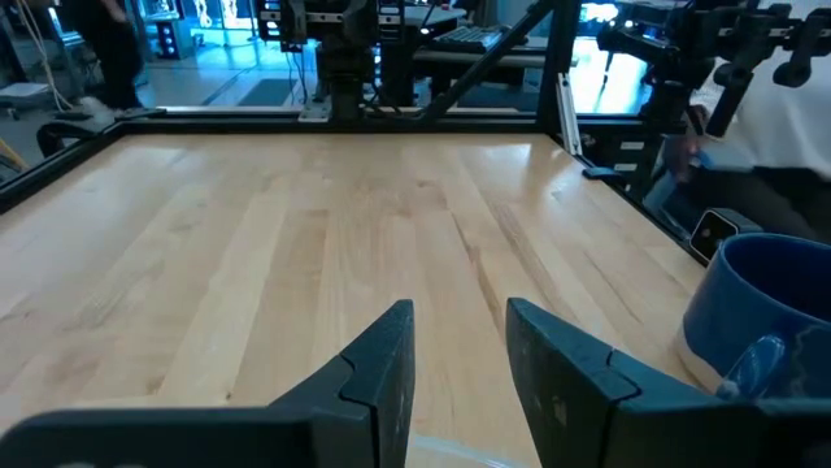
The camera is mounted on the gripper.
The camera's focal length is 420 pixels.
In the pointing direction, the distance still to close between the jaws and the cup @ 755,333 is 10.9 cm.
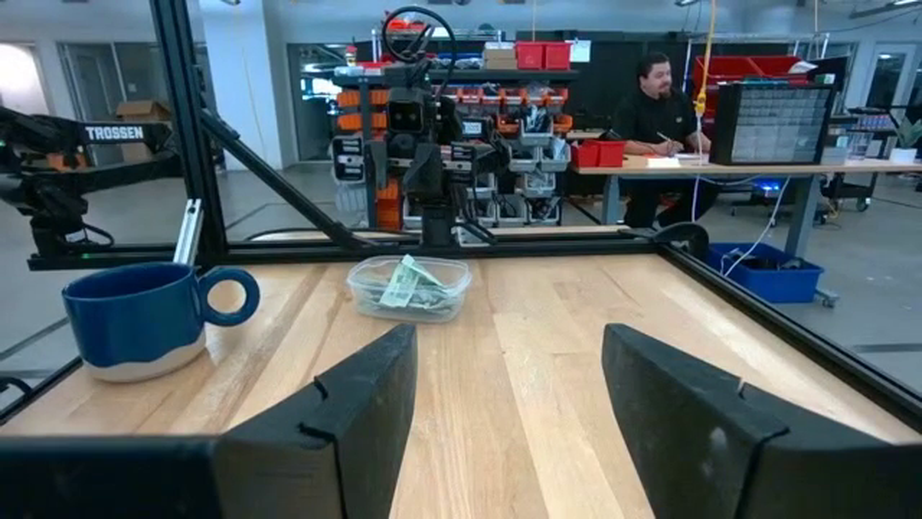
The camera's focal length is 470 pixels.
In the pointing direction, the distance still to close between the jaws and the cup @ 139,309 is 27.4 cm.
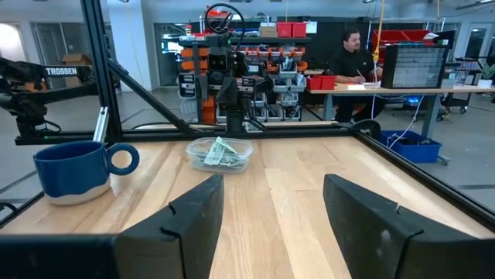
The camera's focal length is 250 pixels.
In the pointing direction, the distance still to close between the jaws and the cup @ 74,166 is 27.4 cm.
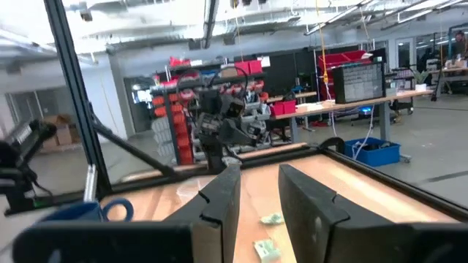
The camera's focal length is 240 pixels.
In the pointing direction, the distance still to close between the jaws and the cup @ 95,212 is 26.4 cm.
